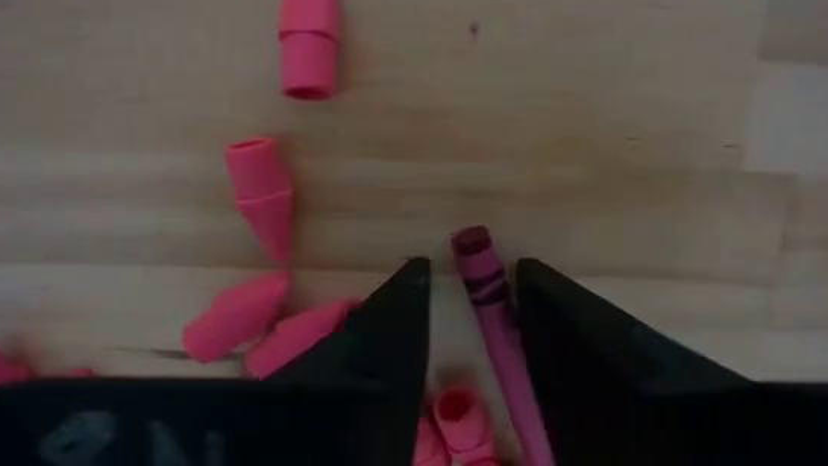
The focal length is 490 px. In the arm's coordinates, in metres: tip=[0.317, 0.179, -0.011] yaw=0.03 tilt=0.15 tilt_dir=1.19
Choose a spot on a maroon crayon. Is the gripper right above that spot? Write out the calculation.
Maroon crayon: at (493, 337)
Spot straight below the gripper: (477, 282)
Offset right in the picture ≈ 0.002 m
Offset up in the picture ≈ -0.006 m
Picture right, in the arm's axes = (cos(yaw), sin(yaw)) = (cos(0.03), sin(0.03)) = (1.000, 0.030)
Picture up, in the arm's axes = (-sin(yaw), cos(yaw)) = (-0.030, 1.000)
Move = offset right × picture right + offset up × picture up = 0.002 × (1.000, 0.030) + (-0.006) × (-0.030, 1.000) = (0.002, -0.006) m
Goal = tip + move = (0.317, 0.179) + (0.002, -0.006) = (0.319, 0.173) m
Distance to move = √(0.002² + (-0.006)²) = 0.006 m
Lined up (within 0.02 m)? 0.006 < 0.02, so yes
